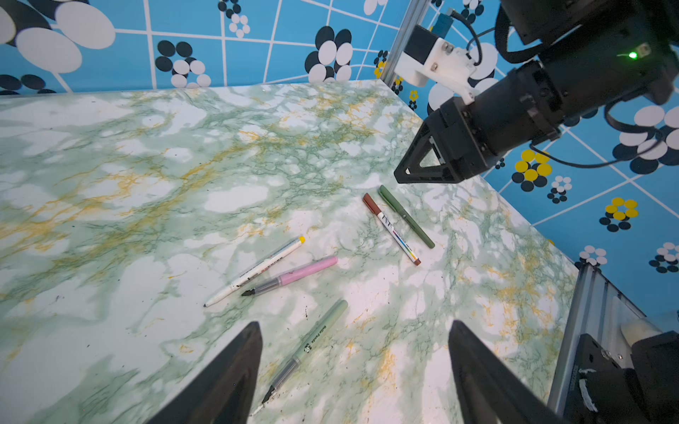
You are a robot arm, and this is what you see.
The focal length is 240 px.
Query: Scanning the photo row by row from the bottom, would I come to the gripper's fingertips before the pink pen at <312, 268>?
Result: yes
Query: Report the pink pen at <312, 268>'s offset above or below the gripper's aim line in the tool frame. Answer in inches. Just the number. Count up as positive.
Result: -4.9
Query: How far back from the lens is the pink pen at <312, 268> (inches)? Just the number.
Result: 12.0
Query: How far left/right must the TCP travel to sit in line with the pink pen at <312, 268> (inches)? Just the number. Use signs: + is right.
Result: -1.9
